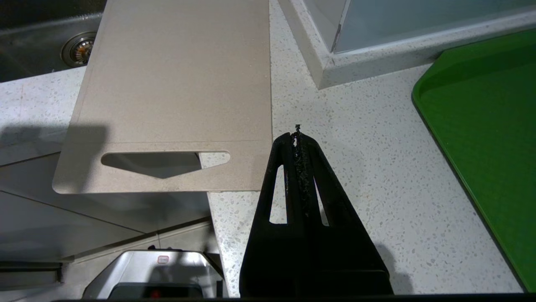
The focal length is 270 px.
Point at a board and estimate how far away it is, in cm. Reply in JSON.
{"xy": [180, 83], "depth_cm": 36.1}
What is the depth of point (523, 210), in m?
0.300
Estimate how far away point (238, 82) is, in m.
0.361
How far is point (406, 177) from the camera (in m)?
0.315
